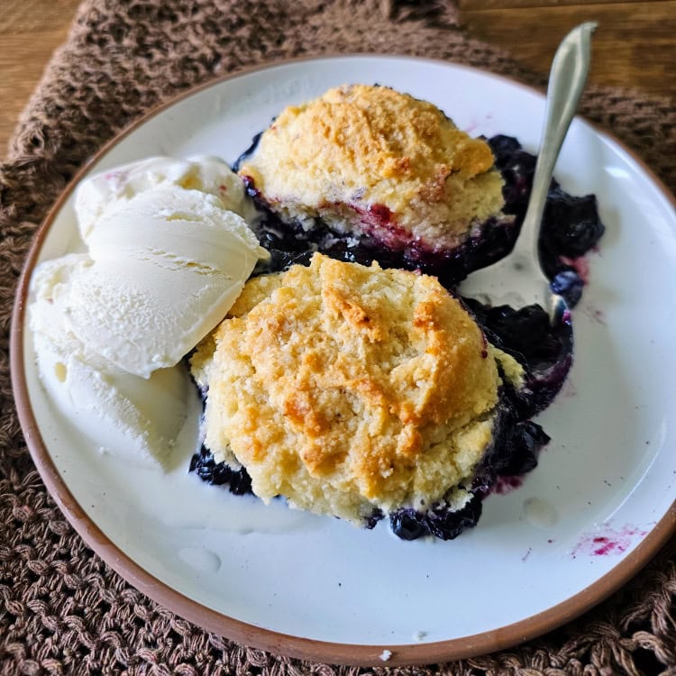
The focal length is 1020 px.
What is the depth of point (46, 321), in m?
0.308
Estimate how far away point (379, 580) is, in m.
0.285
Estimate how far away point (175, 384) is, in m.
0.304
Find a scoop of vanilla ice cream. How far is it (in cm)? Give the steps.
Location: (99, 380)
Endpoints: (32, 278), (164, 461)
Size in the image = sqrt((164 - 32)**2 + (461 - 278)**2) = 226 px
Real size ~ 6.7 cm
Distance = focal length * real size / size in the image = 1020 * 6.7 / 226 = 30.2 cm
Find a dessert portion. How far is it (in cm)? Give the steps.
Location: (352, 391)
Endpoints: (190, 361), (515, 421)
Size in the image = sqrt((515 - 190)**2 + (421 - 361)**2) = 330 px
Real size ~ 9.0 cm
Distance = focal length * real size / size in the image = 1020 * 9.0 / 330 = 27.8 cm
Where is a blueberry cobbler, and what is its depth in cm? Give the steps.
Location: (385, 319)
Endpoints: (352, 521), (421, 103)
Size in the image = sqrt((421 - 352)**2 + (521 - 103)**2) = 424 px
Real size ~ 12.2 cm
Distance = focal length * real size / size in the image = 1020 * 12.2 / 424 = 29.3 cm
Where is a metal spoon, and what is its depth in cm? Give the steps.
Location: (525, 254)
Endpoints: (511, 303), (581, 24)
Size in the image = sqrt((581 - 511)**2 + (303 - 24)**2) = 288 px
Real size ~ 9.4 cm
Distance = focal length * real size / size in the image = 1020 * 9.4 / 288 = 33.3 cm
